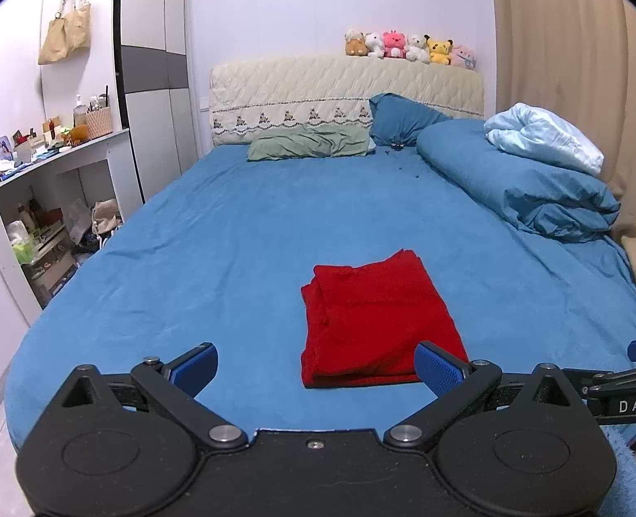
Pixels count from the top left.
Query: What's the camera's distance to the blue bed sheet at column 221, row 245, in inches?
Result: About 28.5 inches from the camera.
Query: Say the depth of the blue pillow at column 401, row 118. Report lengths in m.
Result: 1.569 meters or so.
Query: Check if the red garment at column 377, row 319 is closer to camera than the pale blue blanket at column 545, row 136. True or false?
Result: true
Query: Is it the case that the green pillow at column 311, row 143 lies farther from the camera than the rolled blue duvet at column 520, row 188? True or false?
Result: true
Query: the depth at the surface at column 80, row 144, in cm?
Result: I'd estimate 82.4 centimeters.
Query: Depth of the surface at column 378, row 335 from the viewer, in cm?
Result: It's about 40.6 centimeters away.
